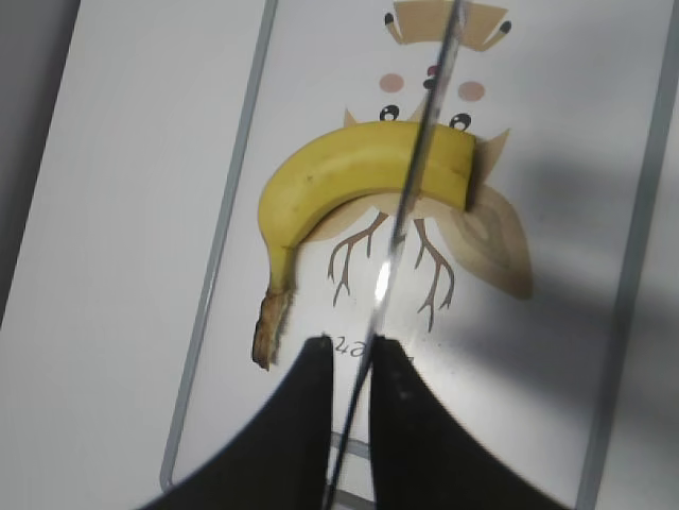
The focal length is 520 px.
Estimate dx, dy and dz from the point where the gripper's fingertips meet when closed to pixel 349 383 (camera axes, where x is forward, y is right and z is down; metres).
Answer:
(0.160, 0.002, 0.045)

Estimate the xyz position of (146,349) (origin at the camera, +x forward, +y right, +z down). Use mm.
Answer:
(332, -124, 70)

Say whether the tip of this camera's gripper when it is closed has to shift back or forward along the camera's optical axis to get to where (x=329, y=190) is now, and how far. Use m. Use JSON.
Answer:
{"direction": "forward", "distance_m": 0.146}

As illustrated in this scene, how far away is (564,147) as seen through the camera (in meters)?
0.26

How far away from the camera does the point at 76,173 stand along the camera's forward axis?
36.3 cm

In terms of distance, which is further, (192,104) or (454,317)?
(192,104)

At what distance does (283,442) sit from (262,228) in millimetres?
210

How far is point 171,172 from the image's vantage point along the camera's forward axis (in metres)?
0.34

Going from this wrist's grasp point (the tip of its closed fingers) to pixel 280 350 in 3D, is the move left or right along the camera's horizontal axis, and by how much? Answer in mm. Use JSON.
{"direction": "left", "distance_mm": 37}

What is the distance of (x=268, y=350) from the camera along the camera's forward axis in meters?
0.29

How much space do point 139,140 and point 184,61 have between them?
0.06 m

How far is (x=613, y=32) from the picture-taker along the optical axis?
0.26m

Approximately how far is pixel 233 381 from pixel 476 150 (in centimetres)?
18.8

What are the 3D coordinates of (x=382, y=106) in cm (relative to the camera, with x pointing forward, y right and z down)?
(28.9, 2.2, -7.3)

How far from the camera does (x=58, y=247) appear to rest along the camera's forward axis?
36.3cm

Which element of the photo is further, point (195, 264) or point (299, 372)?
point (195, 264)

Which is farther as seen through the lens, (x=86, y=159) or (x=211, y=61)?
(x=86, y=159)

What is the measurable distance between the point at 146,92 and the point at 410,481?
0.34m

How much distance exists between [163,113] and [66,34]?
125 millimetres

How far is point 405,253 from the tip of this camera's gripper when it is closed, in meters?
0.16

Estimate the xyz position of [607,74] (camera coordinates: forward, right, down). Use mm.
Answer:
(255, 128, -79)

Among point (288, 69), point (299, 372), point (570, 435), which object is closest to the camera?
point (299, 372)

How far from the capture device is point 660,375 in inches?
9.41

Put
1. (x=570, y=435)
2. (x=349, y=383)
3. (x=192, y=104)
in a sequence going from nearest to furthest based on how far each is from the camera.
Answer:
(x=570, y=435), (x=349, y=383), (x=192, y=104)

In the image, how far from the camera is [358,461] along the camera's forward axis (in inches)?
10.99

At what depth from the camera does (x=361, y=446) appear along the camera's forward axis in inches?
10.86

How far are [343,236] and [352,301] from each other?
0.04 metres
